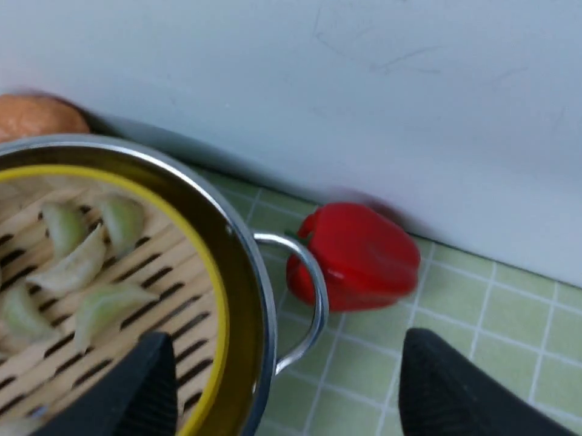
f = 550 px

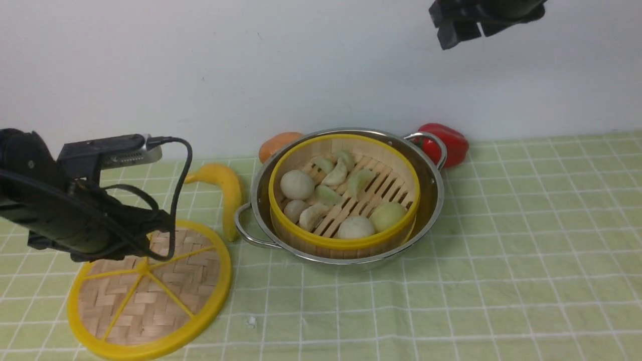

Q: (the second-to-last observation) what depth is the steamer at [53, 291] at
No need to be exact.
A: Approximately 30 cm.
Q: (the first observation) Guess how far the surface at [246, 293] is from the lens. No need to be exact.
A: Approximately 33 cm.
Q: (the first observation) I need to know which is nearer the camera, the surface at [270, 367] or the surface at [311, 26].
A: The surface at [311, 26].
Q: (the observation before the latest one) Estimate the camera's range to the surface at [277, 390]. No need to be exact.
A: Approximately 38 cm.
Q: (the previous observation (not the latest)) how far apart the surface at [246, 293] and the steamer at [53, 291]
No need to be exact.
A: Approximately 11 cm.
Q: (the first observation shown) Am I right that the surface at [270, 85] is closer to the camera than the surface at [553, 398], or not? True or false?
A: True.
